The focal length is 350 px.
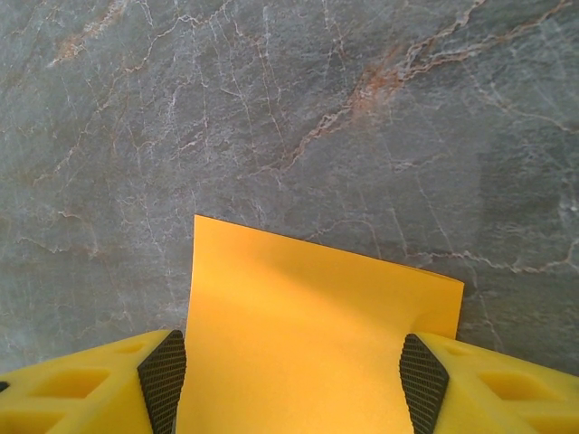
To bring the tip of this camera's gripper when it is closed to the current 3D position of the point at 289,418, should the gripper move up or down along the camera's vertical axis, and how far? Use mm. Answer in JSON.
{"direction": "down", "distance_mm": 33}

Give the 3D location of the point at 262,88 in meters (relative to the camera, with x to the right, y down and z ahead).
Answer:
(-0.010, -0.040, 0.113)

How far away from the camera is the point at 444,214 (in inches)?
3.40

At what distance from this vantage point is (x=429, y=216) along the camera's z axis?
88 millimetres

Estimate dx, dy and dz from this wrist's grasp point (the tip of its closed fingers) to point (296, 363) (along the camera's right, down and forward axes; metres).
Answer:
(0.001, 0.013, 0.021)

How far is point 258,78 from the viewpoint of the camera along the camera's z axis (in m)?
0.11

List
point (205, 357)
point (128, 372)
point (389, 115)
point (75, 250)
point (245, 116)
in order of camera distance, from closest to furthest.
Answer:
point (128, 372), point (389, 115), point (245, 116), point (205, 357), point (75, 250)

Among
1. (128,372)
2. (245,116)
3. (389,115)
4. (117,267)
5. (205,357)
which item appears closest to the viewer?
(128,372)

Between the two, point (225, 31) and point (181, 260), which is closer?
point (225, 31)

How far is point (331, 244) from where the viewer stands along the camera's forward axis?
0.10m

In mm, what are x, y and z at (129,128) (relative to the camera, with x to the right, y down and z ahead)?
(-71, -37, 153)

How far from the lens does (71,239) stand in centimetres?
19.0

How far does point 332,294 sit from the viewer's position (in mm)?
105

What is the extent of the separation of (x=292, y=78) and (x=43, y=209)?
0.18 metres

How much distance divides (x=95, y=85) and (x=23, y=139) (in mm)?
86

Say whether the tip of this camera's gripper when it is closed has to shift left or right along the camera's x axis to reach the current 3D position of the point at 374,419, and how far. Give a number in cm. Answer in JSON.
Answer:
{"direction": "right", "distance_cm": 2.3}

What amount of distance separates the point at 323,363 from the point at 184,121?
0.325ft

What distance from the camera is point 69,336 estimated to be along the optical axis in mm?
201

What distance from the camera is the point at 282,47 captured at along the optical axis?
0.11 metres

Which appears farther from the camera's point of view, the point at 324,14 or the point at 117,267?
the point at 117,267

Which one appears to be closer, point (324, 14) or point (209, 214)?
point (324, 14)

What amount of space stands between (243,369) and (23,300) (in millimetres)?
194

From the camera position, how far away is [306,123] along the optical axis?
105 millimetres

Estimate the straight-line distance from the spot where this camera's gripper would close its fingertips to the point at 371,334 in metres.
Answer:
0.02

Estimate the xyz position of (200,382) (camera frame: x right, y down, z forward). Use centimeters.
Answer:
(-3.7, 6.8, 14.1)

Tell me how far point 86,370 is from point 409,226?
0.260 feet

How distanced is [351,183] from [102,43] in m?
0.14
